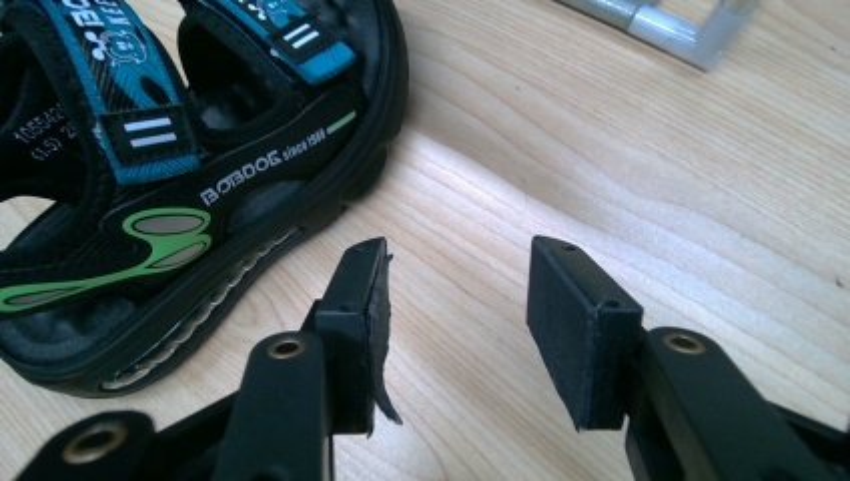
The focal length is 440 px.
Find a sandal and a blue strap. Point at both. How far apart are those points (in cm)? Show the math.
Sandal: pixel (193, 177), depth ≈ 12.0 cm
Blue strap: pixel (143, 131), depth ≈ 10.5 cm
Gap in the image plane ≈ 1.0 cm
Depth gap = 12.0 - 10.5 = 1.5 cm
Distance = sqrt(gap in the image plane^2 + depth gap^2) = sqrt(1.0^2 + 1.5^2) = 1.8 cm
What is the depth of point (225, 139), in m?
0.123
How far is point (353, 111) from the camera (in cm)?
15.0
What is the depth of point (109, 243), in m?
0.117
